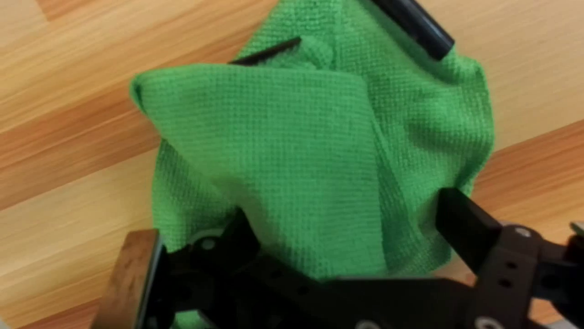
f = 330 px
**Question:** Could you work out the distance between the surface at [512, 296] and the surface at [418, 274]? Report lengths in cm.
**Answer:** 8.4cm

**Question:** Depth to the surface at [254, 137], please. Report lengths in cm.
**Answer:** 12.0cm

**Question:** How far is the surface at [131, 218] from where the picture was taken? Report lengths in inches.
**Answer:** 7.1in

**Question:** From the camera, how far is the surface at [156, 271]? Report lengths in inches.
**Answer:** 3.8in

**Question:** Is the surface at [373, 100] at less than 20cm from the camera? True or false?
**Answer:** True

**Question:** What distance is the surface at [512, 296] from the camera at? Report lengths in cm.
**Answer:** 7.9cm

